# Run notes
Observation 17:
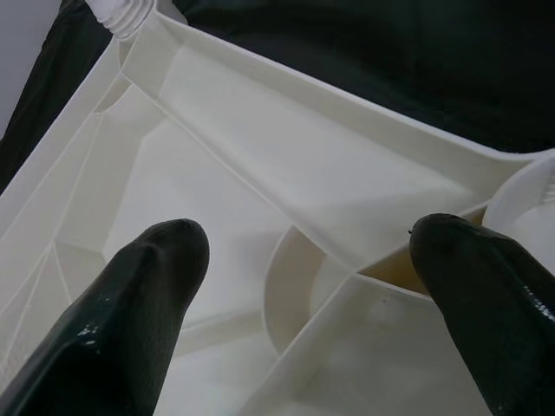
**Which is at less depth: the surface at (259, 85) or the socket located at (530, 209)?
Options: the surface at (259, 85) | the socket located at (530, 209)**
the socket located at (530, 209)

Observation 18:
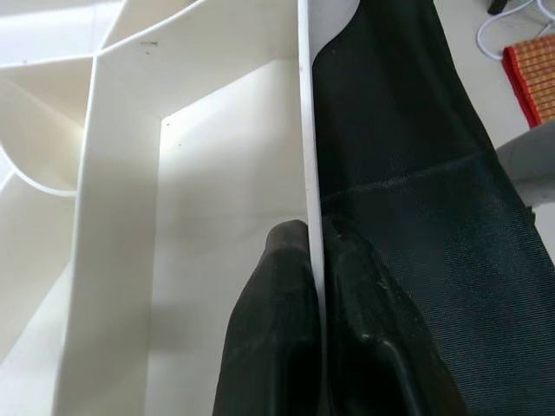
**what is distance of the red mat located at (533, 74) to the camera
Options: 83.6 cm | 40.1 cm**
83.6 cm

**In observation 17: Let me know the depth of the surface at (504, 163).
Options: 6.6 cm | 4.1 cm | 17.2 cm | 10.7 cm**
10.7 cm

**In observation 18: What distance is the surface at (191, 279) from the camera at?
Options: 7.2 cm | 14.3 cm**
14.3 cm

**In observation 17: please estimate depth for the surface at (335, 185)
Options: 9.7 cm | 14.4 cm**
14.4 cm

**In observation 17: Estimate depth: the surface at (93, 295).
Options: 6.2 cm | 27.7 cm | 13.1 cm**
6.2 cm

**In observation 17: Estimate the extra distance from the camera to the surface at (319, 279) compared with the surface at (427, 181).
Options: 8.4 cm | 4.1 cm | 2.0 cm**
2.0 cm

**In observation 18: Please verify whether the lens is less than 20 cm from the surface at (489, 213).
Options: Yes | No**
Yes

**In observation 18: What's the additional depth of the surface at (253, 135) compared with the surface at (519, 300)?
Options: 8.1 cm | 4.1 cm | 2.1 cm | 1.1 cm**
4.1 cm

